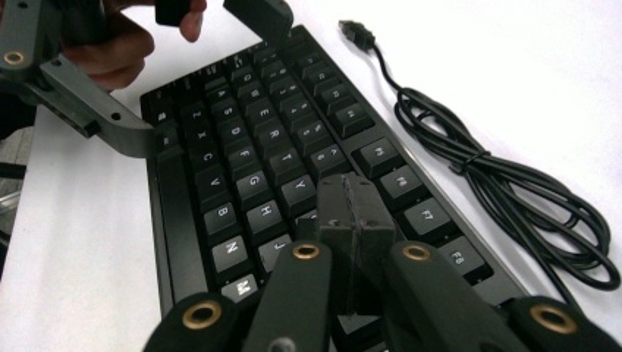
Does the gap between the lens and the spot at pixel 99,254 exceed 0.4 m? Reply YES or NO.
NO
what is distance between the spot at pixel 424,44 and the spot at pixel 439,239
0.159 m
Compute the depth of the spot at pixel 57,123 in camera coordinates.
0.247 m
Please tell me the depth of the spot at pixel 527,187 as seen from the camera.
0.139 m
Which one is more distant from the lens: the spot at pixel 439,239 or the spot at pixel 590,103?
the spot at pixel 590,103
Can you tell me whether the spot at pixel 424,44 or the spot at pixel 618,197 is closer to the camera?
the spot at pixel 618,197
